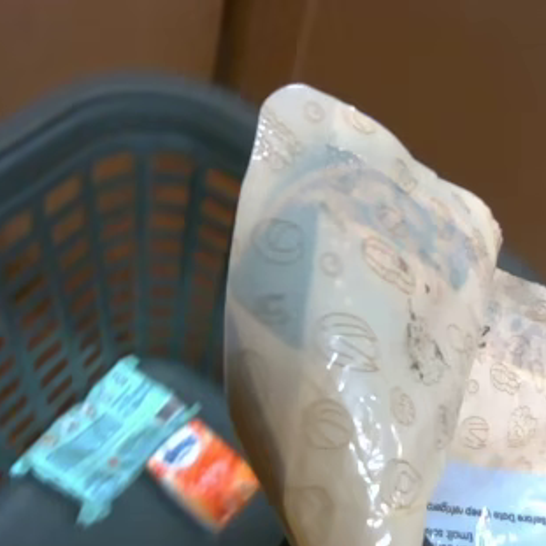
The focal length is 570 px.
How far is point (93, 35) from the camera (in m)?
0.46
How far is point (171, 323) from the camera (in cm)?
45.2
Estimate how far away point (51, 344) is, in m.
0.37
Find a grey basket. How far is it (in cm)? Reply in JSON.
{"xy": [27, 265], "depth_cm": 30.8}
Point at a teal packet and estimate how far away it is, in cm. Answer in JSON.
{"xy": [90, 455], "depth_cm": 40.9}
